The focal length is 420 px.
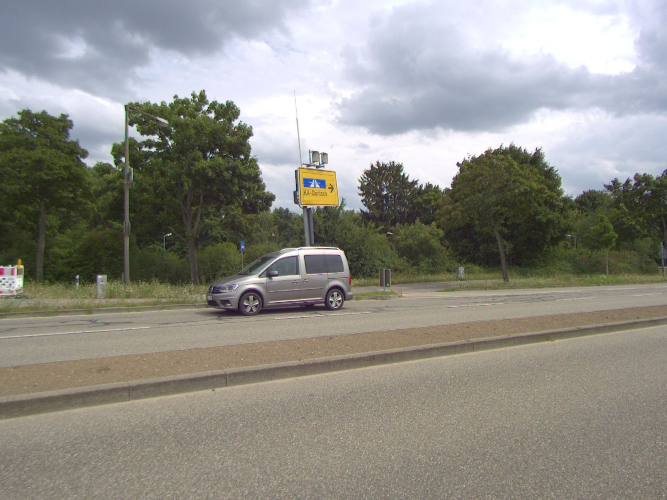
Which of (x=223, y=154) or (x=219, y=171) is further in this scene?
(x=223, y=154)

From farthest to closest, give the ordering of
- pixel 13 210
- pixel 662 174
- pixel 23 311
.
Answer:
pixel 662 174
pixel 13 210
pixel 23 311

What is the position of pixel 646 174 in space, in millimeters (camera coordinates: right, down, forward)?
(30119, -7040, 43091)

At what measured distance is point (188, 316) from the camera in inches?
401

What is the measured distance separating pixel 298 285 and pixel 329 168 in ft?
22.4

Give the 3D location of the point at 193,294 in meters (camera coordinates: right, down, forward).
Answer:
(-4.71, 1.44, 13.97)

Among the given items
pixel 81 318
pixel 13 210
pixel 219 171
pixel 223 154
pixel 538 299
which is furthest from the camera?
pixel 13 210

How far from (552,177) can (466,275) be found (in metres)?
14.1

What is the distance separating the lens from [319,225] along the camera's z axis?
30.5 metres

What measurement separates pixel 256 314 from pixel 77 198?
28224mm

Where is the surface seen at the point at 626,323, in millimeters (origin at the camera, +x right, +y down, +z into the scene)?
(6136, 1499, 9334)

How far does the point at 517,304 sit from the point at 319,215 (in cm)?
1933

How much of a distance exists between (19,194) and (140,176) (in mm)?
12873

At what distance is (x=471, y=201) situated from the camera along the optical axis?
2960 centimetres

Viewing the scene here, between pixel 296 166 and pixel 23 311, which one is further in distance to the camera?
pixel 296 166

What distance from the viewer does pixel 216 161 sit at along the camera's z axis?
22730 millimetres

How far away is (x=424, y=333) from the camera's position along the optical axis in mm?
6946

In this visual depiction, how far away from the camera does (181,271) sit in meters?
28.3

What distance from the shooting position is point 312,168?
1646 centimetres

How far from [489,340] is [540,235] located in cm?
3653

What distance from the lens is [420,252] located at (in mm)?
36828

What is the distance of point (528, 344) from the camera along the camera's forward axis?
716cm

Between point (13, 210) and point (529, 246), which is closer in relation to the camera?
point (13, 210)
